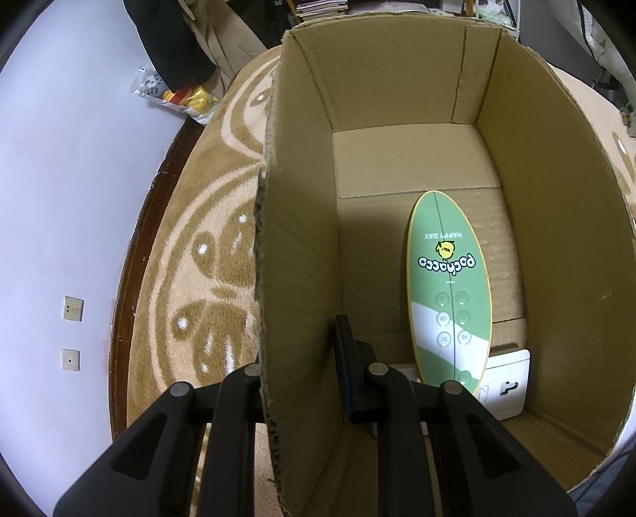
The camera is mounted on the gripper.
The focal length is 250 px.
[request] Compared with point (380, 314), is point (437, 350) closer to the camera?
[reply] yes
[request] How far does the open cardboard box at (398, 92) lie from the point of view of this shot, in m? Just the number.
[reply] 0.143
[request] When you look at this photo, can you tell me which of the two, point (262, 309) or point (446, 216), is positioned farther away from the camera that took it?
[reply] point (446, 216)
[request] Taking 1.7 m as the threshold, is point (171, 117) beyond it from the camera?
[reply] no
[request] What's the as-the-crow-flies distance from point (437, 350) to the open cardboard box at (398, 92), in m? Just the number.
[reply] 0.177
